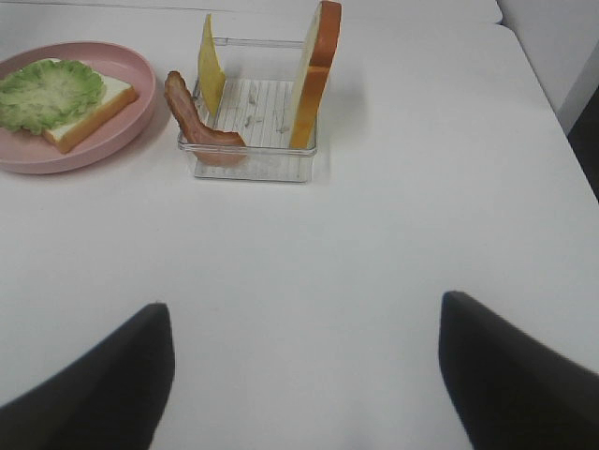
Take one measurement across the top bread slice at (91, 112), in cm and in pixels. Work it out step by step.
Actual size ≈ 10.6 cm
Edge pixels: (59, 148), (121, 80)
Size in the image = √((121 - 59)² + (148 - 80)²) = 92 px
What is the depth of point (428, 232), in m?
0.438
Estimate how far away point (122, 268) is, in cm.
40.8
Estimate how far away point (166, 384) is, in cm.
11.2
